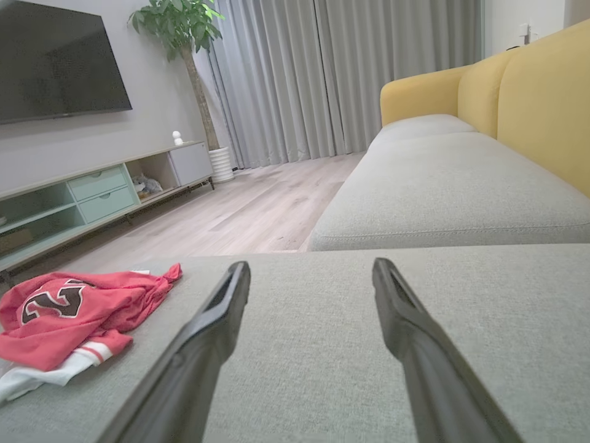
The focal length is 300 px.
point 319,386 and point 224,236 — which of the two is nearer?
point 319,386

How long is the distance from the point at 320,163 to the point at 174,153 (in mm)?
1478

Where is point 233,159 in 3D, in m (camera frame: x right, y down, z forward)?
(-0.827, -0.821, 4.200)

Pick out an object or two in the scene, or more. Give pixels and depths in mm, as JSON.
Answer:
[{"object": "garment", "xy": [67, 307], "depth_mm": 346}, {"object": "TV console", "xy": [67, 196], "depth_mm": 1930}]

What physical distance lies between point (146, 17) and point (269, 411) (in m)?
3.53

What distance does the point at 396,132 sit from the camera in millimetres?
1840

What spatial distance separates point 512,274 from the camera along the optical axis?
0.30 meters

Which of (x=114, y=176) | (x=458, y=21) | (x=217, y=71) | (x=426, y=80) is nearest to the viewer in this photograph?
(x=114, y=176)

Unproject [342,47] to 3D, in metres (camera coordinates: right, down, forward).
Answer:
(0.500, -1.836, 3.324)

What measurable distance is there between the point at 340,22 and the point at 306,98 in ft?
2.64

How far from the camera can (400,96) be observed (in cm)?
255.2

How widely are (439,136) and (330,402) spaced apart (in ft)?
4.52

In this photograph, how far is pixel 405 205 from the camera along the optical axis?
2.044ft

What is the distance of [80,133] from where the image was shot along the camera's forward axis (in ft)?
7.56

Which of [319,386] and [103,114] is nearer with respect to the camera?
[319,386]

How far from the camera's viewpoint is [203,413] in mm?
66

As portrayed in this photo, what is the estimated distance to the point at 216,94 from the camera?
3.94m

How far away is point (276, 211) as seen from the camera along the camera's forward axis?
6.648 feet
